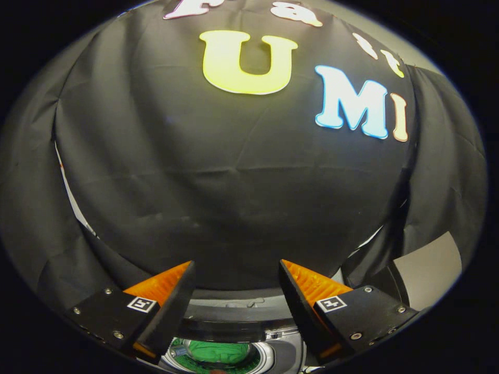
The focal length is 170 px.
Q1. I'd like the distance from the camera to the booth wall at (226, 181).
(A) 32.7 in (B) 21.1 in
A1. B

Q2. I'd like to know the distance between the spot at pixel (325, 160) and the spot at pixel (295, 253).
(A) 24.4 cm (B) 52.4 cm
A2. B

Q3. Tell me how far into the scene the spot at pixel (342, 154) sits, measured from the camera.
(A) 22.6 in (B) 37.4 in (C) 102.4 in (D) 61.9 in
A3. A

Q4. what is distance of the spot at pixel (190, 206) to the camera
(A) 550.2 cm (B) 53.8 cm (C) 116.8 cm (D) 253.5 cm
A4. B

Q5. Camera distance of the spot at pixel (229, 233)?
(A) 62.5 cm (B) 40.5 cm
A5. A

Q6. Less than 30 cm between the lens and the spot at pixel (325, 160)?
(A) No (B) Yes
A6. A

